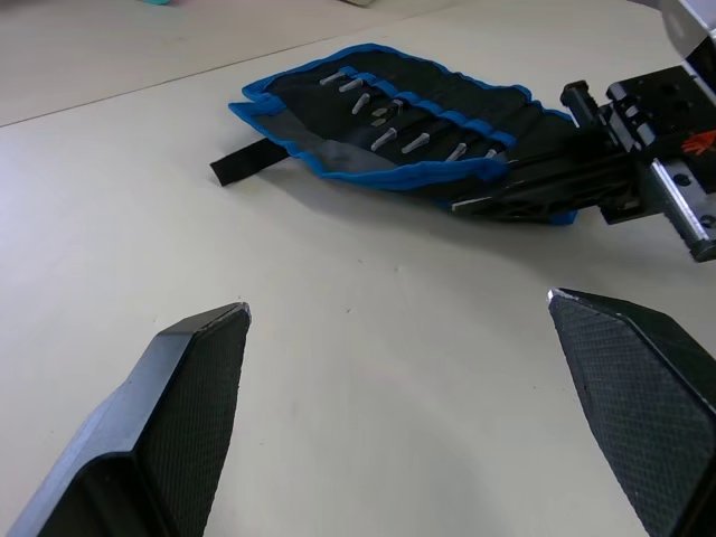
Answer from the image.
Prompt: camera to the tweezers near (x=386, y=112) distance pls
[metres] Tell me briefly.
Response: Close to 0.27 m.

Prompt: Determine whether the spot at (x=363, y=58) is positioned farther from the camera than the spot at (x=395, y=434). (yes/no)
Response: yes

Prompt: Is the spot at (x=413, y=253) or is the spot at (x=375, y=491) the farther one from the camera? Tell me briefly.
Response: The spot at (x=413, y=253), I'd say.

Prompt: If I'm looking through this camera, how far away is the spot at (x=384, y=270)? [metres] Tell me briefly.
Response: Looks like 0.19 m.

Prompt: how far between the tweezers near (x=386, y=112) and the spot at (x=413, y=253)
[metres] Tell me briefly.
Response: roughly 0.12 m

